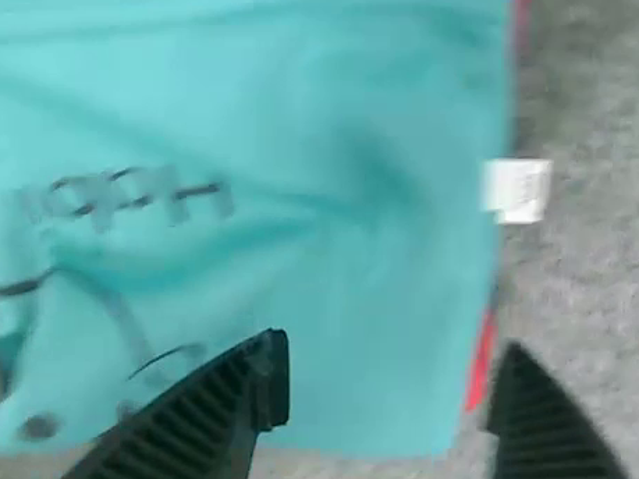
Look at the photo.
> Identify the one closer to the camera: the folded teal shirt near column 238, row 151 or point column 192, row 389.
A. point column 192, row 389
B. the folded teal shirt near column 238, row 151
A
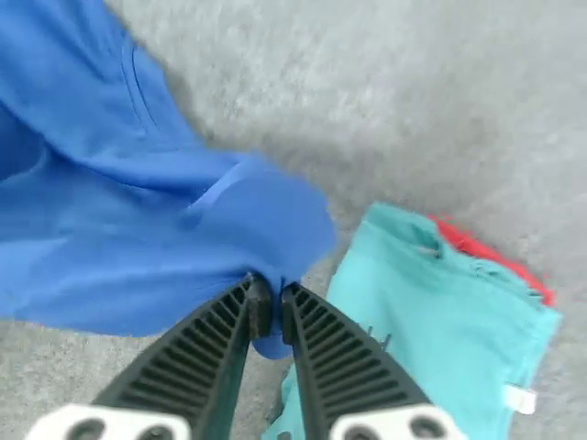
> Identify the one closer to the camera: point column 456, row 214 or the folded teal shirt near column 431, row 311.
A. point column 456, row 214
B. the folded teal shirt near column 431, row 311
B
